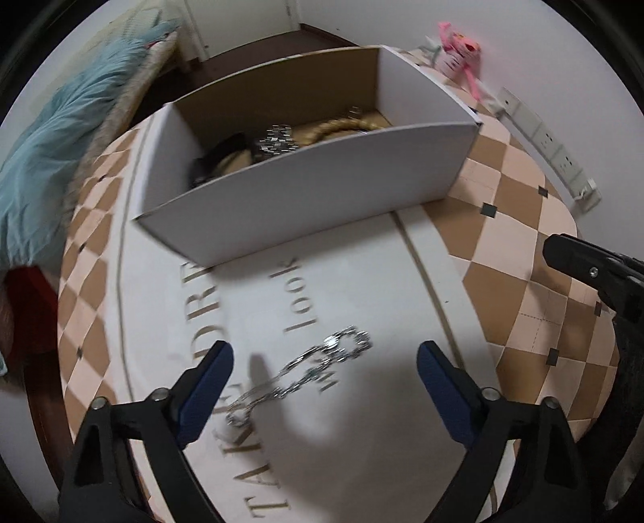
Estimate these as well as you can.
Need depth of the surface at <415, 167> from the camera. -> 11.6 centimeters
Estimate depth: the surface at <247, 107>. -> 15.9 centimeters
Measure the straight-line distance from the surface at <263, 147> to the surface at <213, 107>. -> 5.6 centimeters
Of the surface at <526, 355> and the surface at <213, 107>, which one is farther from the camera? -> The surface at <213, 107>
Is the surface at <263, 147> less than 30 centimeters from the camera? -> Yes
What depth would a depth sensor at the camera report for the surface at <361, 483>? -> 10.1 centimeters
